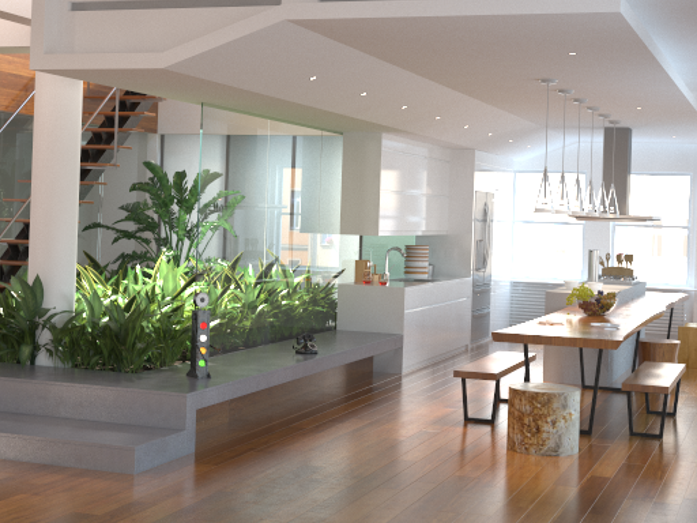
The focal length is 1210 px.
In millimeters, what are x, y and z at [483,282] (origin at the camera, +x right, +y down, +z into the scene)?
(1593, 245, 14198)

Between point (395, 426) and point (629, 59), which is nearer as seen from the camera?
point (629, 59)

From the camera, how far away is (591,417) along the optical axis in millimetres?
8452

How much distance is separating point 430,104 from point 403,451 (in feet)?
11.6

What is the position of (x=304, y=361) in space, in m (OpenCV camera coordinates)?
(-0.33, 0.74, 9.07)

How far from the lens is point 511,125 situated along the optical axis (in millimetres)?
12633

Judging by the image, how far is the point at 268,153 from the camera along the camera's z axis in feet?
32.7

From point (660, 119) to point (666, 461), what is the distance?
5121 millimetres

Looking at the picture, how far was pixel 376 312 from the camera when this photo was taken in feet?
37.7

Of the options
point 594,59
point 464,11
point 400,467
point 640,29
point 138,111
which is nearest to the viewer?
point 464,11

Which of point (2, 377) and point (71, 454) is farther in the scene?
point (2, 377)

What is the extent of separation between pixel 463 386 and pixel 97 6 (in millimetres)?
3808

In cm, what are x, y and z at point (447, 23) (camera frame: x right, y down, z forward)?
(53, -128, 645)

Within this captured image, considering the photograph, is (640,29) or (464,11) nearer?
(464,11)

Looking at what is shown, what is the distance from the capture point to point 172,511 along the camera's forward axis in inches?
236

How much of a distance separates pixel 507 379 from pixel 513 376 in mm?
222

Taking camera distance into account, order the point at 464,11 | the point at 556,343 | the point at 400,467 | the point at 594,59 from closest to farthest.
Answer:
the point at 464,11
the point at 400,467
the point at 594,59
the point at 556,343

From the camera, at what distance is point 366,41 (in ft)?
23.7

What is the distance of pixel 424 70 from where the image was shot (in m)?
8.54

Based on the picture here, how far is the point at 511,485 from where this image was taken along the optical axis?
22.3 feet

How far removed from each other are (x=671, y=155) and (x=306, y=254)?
21.5ft

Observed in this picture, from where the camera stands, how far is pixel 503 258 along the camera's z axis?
1522cm

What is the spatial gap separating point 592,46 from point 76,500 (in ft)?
12.7
